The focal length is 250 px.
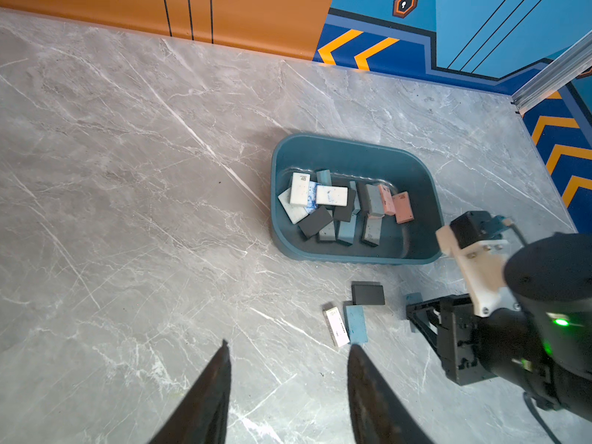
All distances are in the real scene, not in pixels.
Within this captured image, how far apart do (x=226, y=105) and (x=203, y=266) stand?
0.247m

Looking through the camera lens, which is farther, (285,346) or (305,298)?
(305,298)

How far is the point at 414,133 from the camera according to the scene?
1.635 feet

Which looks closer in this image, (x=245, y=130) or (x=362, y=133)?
(x=245, y=130)

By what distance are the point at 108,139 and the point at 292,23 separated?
0.367 m

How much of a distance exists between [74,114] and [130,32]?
0.575 feet

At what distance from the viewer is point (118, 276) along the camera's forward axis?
283 millimetres

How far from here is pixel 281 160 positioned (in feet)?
1.158

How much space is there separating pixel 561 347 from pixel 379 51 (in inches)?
21.82

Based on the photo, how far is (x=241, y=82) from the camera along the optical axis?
42.7 centimetres

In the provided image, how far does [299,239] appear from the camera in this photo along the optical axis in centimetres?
35.2

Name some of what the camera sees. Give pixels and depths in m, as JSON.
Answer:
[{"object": "white eraser", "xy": [336, 326], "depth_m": 0.318}, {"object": "black eraser", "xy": [367, 292], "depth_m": 0.348}]

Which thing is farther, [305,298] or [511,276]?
[305,298]

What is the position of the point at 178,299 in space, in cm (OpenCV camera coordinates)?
(-13.8, 8.5, 29.2)

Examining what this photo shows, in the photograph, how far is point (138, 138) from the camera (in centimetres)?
34.3

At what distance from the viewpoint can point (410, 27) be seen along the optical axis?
19.23 inches

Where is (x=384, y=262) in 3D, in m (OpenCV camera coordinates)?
(0.108, 0.046, 0.304)

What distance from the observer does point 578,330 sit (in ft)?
0.451
